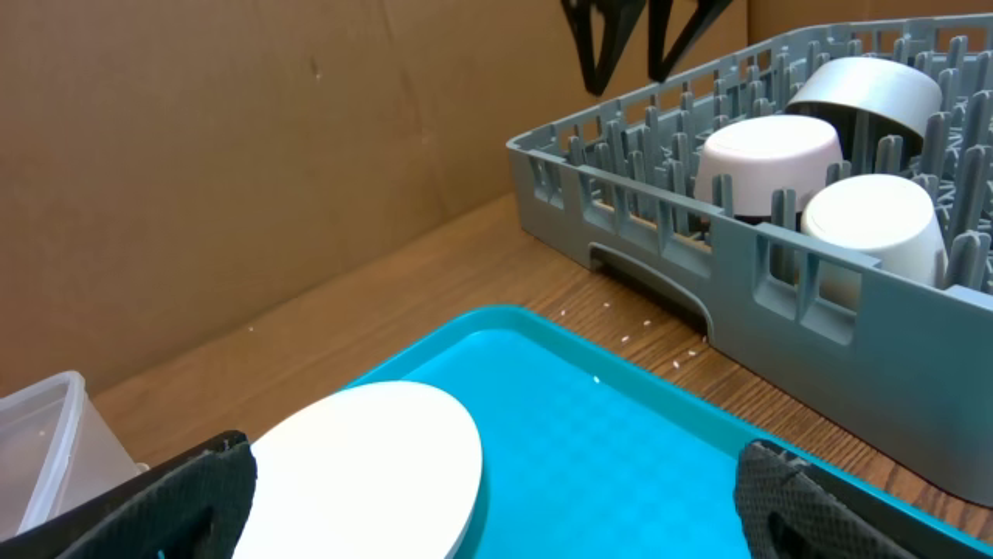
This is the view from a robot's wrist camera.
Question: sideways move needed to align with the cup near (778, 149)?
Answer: 20.5 centimetres to the right

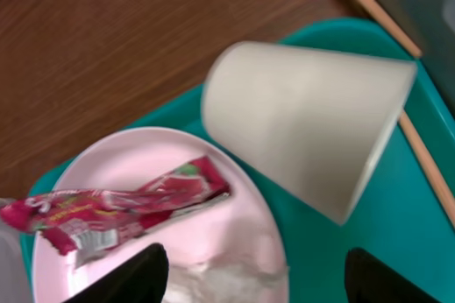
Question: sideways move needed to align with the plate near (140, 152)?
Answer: 7.9 centimetres to the left

